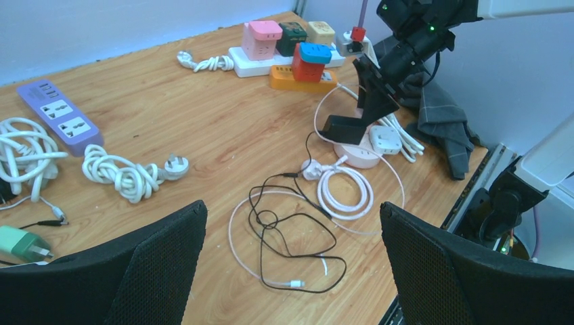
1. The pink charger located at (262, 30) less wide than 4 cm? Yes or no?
no
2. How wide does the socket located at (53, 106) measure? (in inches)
2.0 in
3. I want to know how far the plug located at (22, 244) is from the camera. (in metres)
0.334 m
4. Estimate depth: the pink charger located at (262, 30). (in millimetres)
609 mm
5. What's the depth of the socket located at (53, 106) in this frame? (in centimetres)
46.5 cm
